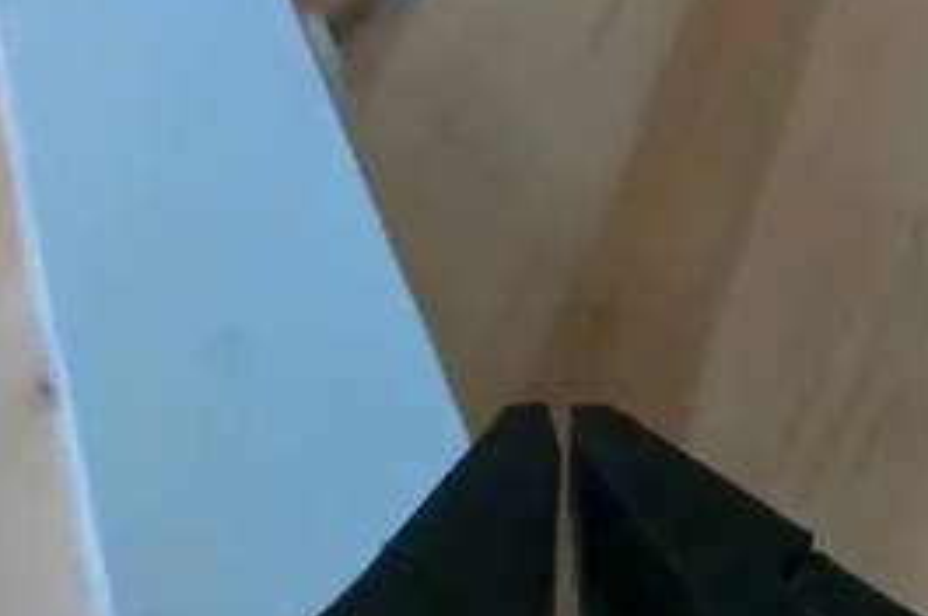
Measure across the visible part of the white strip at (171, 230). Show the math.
Real span ≈ 4.8 cm
Endpoints: (35, 268), (359, 178)
Span in the image = √((359 − 35)² + (268 − 178)²) = 336 px
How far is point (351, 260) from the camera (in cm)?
15.6
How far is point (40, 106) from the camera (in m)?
0.179
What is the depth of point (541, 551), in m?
0.074
